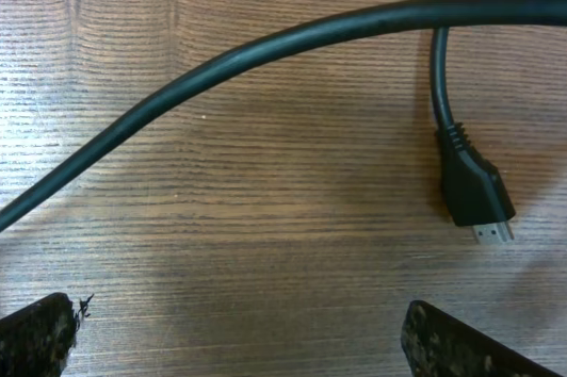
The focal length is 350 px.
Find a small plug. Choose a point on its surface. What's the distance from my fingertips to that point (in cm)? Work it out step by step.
Where the fingertips would meet: at (238, 314), depth ≈ 9.5 cm
Small plug: at (472, 186), depth ≈ 13.7 cm
Forward = object depth - fingertip depth = 13.7 - 9.5 = 4.2 cm
Right of the fingertips ≈ 9.3 cm
Down from the fingertips ≈ -3.6 cm
Straight-line distance = √(forward² + right² + down²) = √(4.2² + 9.3² + (-3.6)²) = 10.8 cm
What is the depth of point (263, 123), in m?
0.140
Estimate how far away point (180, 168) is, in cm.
13.8
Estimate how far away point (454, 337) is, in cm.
7.4
